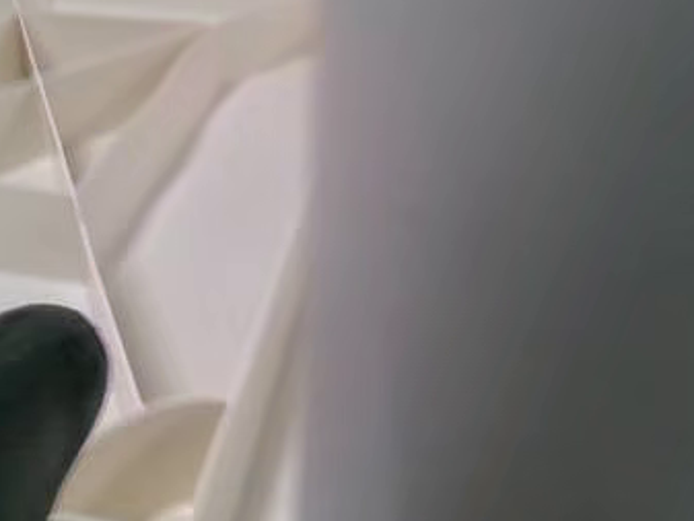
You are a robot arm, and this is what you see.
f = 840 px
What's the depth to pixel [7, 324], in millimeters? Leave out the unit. 88
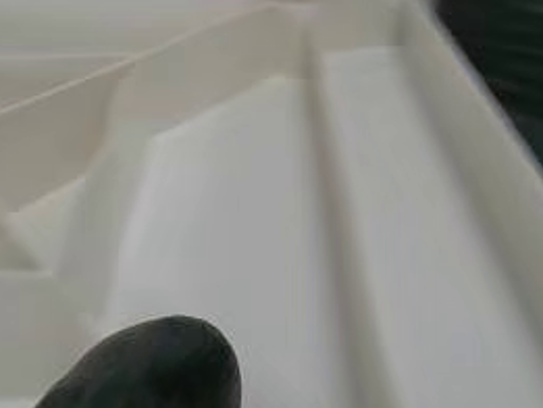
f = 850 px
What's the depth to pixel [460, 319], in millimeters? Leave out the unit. 183
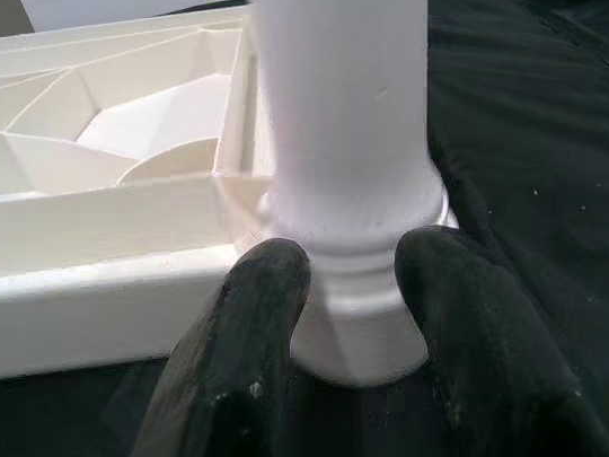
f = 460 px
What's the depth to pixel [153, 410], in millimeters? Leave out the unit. 62
